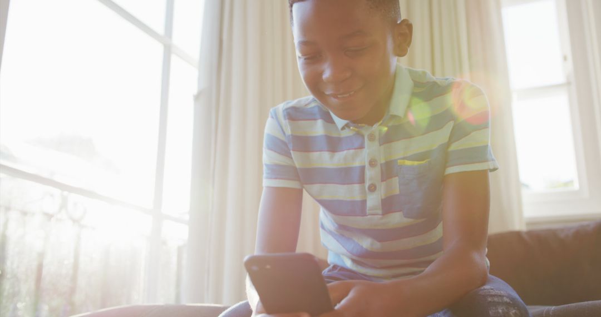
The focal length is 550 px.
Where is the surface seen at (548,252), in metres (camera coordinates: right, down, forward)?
(0.96, 0.36, 2.12)

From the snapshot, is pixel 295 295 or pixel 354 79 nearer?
pixel 295 295

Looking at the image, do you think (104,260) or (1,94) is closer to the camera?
(1,94)

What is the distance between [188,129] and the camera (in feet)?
9.27

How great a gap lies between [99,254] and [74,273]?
138 mm

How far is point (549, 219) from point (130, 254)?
77.2 inches

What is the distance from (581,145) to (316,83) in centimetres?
215

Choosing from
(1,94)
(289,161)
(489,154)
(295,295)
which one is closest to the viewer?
(295,295)

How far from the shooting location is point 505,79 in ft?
8.78

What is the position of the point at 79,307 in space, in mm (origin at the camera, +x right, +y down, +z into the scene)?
(-803, 542, 1988)

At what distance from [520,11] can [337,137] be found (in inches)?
90.4

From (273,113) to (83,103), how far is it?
107 cm

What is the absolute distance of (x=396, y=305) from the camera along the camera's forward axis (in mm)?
854

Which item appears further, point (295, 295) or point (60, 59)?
point (60, 59)

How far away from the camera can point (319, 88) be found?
1.14 metres

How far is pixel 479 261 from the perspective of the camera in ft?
3.11

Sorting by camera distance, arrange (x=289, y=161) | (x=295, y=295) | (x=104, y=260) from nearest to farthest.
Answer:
1. (x=295, y=295)
2. (x=289, y=161)
3. (x=104, y=260)

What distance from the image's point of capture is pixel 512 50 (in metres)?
3.05

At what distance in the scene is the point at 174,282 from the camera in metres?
2.61

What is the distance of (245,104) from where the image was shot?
2760 mm

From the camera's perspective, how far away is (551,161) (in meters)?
2.89

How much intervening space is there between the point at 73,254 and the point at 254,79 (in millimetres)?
1234

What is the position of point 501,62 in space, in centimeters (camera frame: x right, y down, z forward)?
(99, -48, 270)
